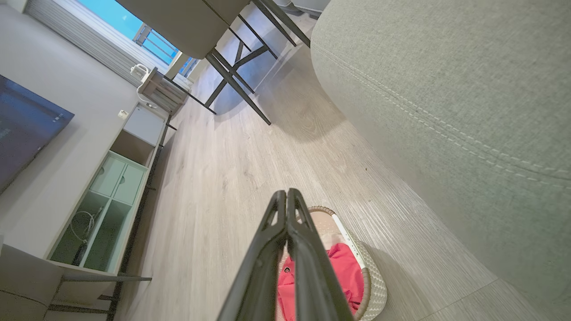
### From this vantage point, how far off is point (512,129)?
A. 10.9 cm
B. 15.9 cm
B.

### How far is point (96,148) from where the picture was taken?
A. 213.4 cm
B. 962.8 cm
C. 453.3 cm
A.

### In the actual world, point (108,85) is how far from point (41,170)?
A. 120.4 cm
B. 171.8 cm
B.

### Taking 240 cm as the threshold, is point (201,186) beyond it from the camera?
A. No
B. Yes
A.

